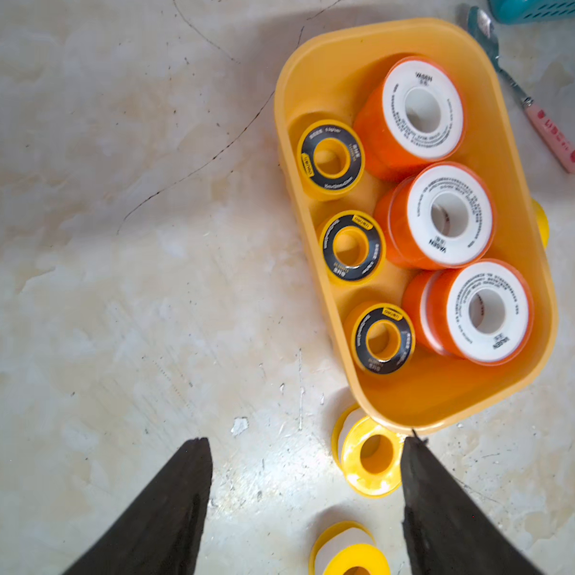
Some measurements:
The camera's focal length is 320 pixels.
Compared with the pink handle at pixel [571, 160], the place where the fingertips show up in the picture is lower.
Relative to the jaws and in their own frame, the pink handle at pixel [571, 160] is 0.254 m right, 0.045 m up and 0.250 m forward.
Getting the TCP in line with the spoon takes 0.159 m right and 0.145 m up.
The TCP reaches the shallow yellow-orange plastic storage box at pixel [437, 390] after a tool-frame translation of 0.101 m right, 0.086 m down and 0.112 m forward.
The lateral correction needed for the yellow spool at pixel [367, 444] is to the right.
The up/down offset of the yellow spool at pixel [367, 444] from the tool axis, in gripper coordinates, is 0.131 m down.
